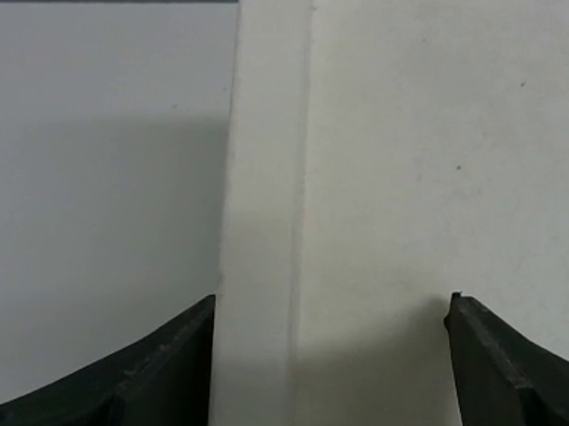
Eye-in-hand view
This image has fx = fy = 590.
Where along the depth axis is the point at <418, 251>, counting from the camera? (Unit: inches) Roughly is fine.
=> Approx. 6 in.
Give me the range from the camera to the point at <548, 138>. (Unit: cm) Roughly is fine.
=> Approx. 15 cm.
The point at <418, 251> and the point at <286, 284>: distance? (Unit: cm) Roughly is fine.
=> Approx. 5 cm.
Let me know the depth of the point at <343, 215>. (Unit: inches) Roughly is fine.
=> Approx. 6 in.
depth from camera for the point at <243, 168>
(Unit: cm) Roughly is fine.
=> Approx. 12 cm.
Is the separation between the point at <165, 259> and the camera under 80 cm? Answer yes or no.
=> Yes.
